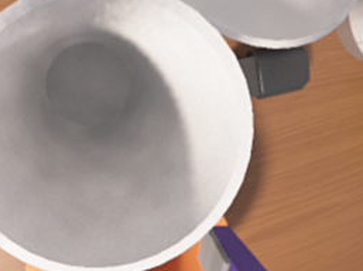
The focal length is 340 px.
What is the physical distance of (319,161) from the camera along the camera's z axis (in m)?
0.219

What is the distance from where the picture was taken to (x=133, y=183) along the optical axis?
11.0 centimetres

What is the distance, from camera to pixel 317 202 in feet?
0.754

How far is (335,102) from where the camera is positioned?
0.210 metres

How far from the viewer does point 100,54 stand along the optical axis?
0.157 meters

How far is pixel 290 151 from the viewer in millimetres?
210
